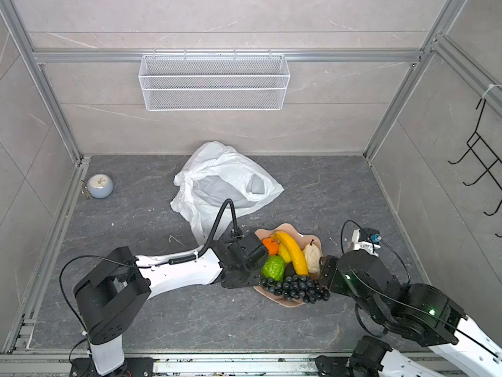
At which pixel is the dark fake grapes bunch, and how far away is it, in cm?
(305, 289), 79.1 cm
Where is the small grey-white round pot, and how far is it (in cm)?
(99, 185), 108.1 cm
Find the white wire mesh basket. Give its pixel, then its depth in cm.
(265, 86), 89.6 cm
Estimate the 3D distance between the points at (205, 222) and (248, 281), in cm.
28.3
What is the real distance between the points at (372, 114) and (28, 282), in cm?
129.8
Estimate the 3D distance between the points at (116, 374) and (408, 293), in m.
0.586
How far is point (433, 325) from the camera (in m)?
0.449
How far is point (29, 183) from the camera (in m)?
0.953
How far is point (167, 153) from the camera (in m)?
1.239
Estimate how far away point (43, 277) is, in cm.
93.5
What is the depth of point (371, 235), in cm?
61.9
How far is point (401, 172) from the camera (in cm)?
109.1
